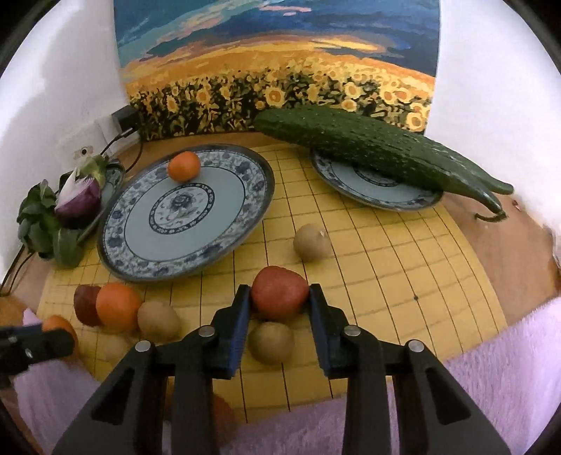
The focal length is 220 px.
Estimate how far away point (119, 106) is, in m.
0.262
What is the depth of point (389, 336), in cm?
10.9
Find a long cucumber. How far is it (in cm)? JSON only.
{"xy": [368, 147], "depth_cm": 16.9}
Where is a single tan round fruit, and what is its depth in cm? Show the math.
Position in the image: (311, 242)
Edges: (306, 224), (317, 261)
Span in the image = √((317 − 306)² + (261 − 224)²) = 39 px
True span ≈ 2.5 cm
Distance = focal length × true span ÷ span in the image = 220 × 2.5 ÷ 39 = 14.1 cm
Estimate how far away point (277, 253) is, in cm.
15.2
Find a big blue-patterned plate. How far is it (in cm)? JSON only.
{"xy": [245, 217], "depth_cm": 16.3}
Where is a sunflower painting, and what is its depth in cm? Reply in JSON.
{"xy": [281, 70], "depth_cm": 22.1}
